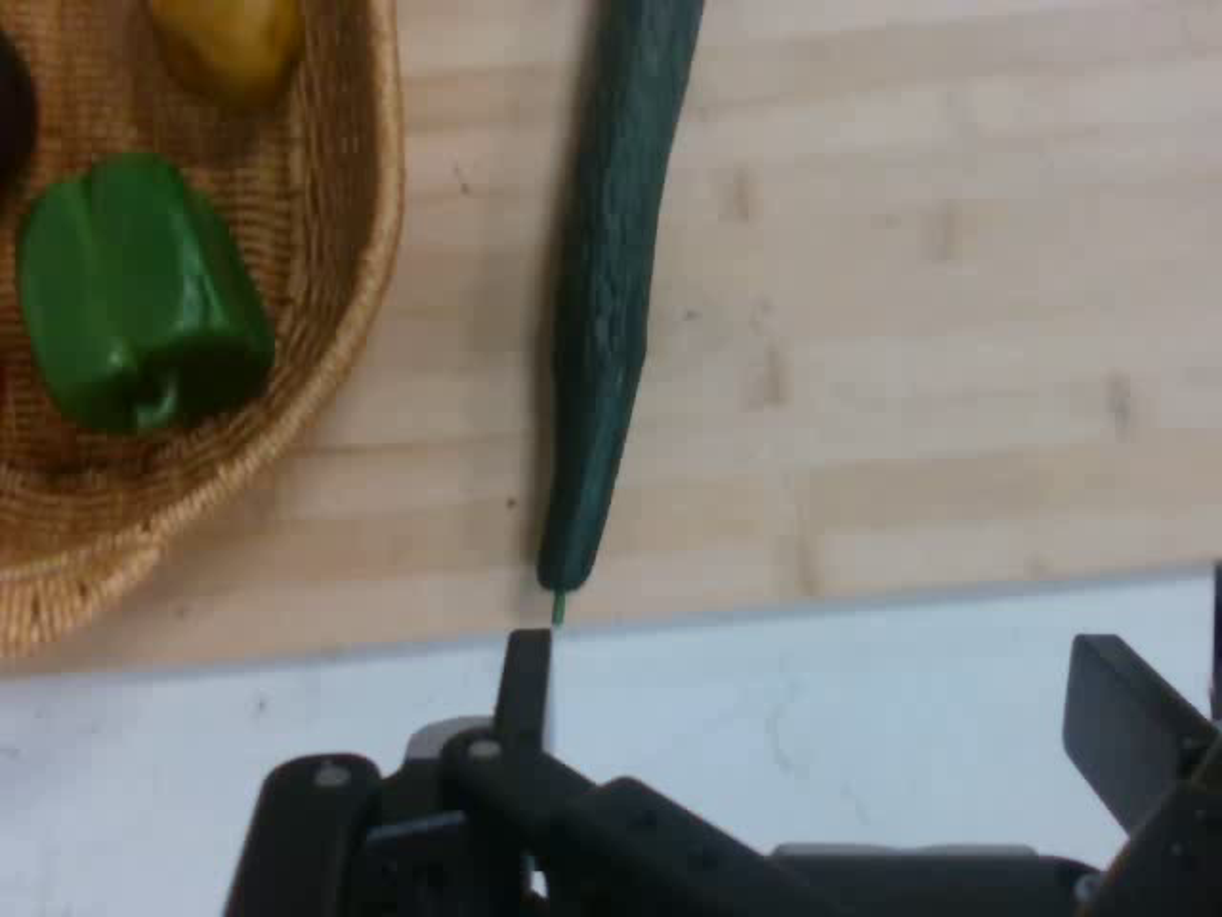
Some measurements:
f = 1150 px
**If the image were displayed upside down on a monitor, which of the green pepper at column 146, row 319 or the cucumber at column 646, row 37 would a viewer see further down the screen?**
the cucumber

**Turning the picture a quarter turn clockwise, is the green pepper at column 146, row 319 then below or above the cucumber?**
above

**Starting at the green pepper at column 146, row 319 in the picture, which horizontal direction leads away from the cucumber, left or right?**
left

